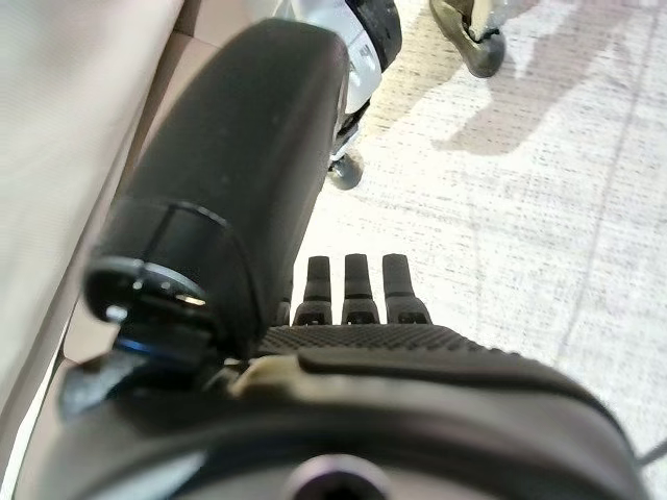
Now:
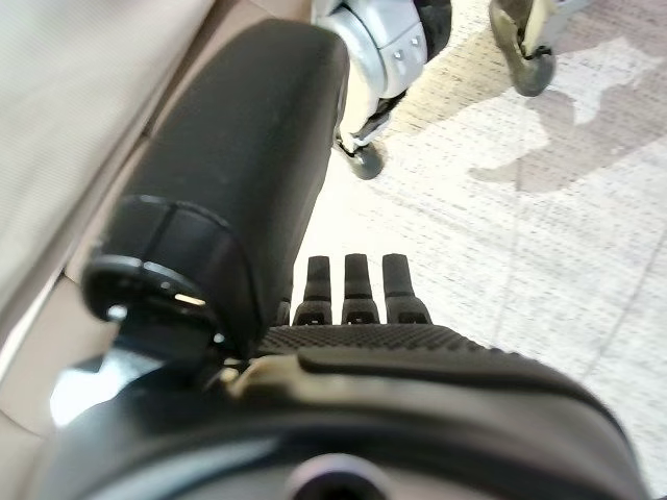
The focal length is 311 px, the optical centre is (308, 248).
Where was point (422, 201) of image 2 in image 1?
[407, 199]
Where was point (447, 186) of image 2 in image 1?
[428, 180]
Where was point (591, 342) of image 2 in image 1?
[596, 302]
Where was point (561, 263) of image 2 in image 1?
[551, 232]
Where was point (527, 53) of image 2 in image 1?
[477, 37]
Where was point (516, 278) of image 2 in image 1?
[513, 256]
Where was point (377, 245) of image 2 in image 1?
[371, 247]
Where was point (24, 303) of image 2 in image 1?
[29, 394]
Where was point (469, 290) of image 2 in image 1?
[471, 276]
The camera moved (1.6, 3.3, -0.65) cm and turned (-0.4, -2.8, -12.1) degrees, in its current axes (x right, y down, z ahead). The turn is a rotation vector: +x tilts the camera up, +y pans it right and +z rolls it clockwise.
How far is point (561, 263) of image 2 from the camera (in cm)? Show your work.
Same point in image 1: (551, 232)
Lens distortion: small
Without the rotation = (551, 232) rotated by (0.4, 2.8, 12.1) degrees = (574, 284)
Parallax in y = 284 - 263 = 21 px
Pixels from centre = 284 - 248 = 36 px
Depth = (focal length * move down - pixels from centre * move ahead) / parallax = (311 * 3.3 - 36 * (-0.65)) / 21 = (1026.3 - (-23.4)) / 21 = 1049.7 / 21 = 50.0 cm
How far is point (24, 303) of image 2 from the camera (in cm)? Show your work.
Same point in image 1: (29, 394)
Lens distortion: small
Without the rotation = (29, 394) rotated by (0.4, 2.8, 12.1) degrees = (33, 328)
Parallax in y = 328 - 303 = 25 px
Pixels from centre = 328 - 248 = 80 px
Depth = (focal length * move down - pixels from centre * move ahead) / parallax = (311 * 3.3 - 80 * (-0.65)) / 25 = (1026.3 - (-52)) / 25 = 1078.3 / 25 = 43.1 cm
